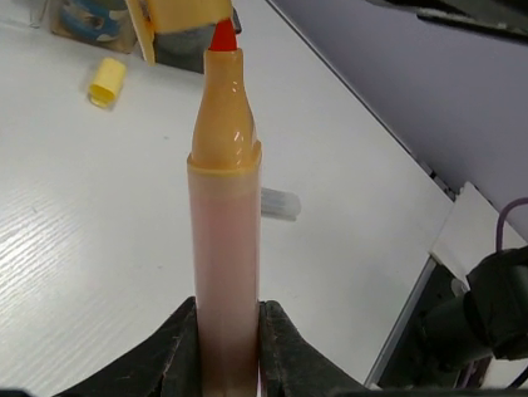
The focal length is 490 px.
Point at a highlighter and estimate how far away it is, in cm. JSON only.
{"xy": [225, 158], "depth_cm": 9.3}
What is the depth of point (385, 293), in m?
0.501
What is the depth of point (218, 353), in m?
0.116
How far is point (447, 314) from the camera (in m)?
0.464
